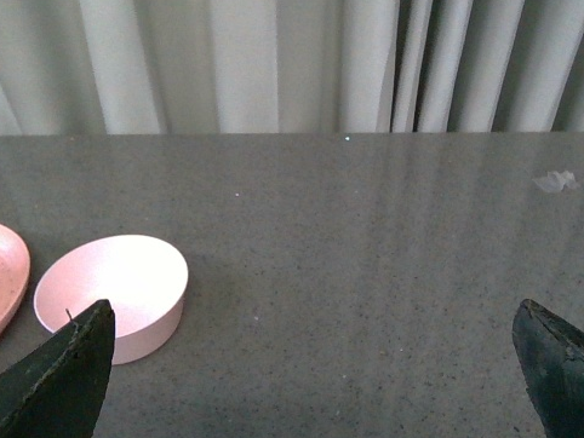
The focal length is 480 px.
Operator: What is the true 3D distance from the spot at (554,121) to the spot at (425,436)?
A. 58.8 cm
B. 27.1 cm
Robot: A
Operator: depth of the spot at (488,62)
A. 23.7 cm
B. 39.4 cm
C. 65.5 cm
Robot: C
Operator: Tell me the distance from the camera to the spot at (425,436).
A. 33.2 cm
B. 9.0 cm
C. 17.3 cm
Robot: A
Operator: How much farther away does the spot at (400,73) sit than the spot at (52,209)?
A. 50.2 cm
B. 23.9 cm
C. 105.2 cm
D. 11.4 cm
Robot: D
Operator: Which one's nearer, the spot at (242,208) or the spot at (318,343)?
A. the spot at (242,208)
B. the spot at (318,343)
Robot: B
Operator: Roughly how far is the spot at (242,208) from the spot at (318,343) in the actual scene?
A. 14.4 cm
B. 21.4 cm
Robot: B
